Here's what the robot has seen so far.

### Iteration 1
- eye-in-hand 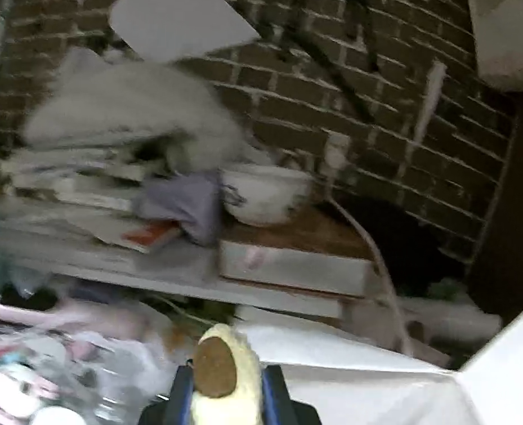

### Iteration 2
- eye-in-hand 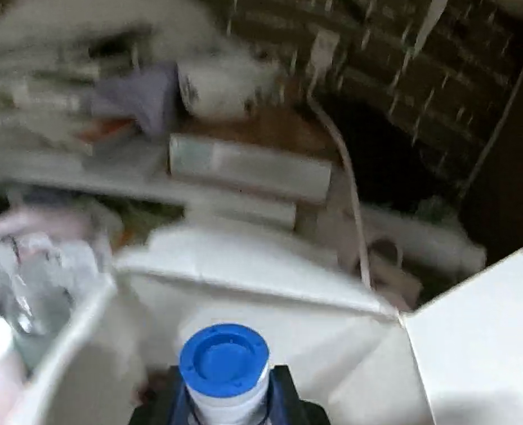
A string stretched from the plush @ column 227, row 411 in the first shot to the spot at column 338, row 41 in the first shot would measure 67 cm.
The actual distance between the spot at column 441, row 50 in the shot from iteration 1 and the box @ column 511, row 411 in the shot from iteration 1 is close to 68 cm.
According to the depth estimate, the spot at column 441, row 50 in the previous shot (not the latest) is 59 cm from the camera.
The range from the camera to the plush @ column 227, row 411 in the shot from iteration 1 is 9 cm.
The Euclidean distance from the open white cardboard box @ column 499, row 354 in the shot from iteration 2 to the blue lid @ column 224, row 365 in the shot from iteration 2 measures 11 cm.
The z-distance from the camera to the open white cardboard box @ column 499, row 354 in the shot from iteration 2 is 11 cm.
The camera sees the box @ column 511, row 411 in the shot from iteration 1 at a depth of 13 cm.
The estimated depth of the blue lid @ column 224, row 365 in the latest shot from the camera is 11 cm.
